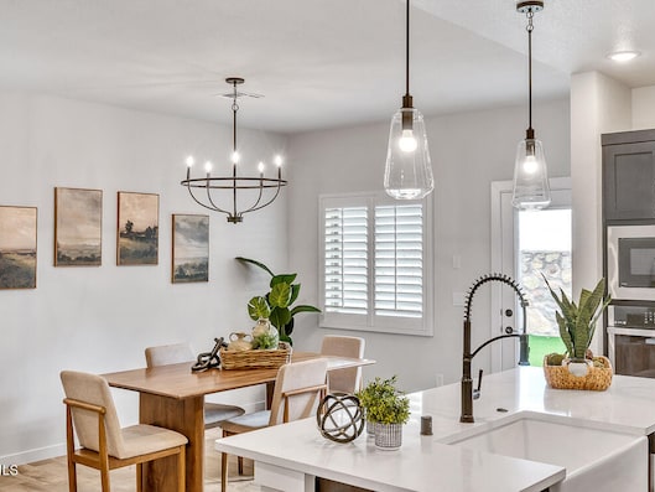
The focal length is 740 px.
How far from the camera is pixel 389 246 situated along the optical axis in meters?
6.45

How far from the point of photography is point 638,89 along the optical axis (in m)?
4.67

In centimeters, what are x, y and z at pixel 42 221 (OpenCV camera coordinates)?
(-203, -18, 527)

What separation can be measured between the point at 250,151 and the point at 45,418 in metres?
2.90

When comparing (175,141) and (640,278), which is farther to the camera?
(175,141)

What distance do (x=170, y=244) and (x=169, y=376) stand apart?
80.0 inches

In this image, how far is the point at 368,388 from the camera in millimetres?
2206

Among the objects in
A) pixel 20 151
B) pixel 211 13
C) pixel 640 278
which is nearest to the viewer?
pixel 211 13

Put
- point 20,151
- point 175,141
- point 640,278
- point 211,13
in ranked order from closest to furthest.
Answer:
point 211,13 < point 640,278 < point 20,151 < point 175,141

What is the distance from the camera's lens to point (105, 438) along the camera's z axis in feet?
11.8

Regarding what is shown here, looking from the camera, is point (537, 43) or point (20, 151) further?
point (20, 151)

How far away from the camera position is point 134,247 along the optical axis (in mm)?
5835

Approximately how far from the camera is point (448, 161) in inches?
241

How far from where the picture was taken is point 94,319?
5.58m

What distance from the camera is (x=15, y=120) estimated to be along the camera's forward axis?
16.9ft

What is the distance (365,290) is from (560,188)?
1.97m

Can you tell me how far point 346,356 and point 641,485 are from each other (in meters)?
3.02

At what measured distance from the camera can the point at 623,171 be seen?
428cm

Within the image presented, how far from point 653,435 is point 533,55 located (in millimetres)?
2189

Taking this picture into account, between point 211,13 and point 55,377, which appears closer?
point 211,13

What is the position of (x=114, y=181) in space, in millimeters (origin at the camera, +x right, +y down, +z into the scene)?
(-1648, -498, 5707)

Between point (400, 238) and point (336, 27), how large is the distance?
2936mm

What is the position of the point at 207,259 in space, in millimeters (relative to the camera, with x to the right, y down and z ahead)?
(-1042, 118, 6393)
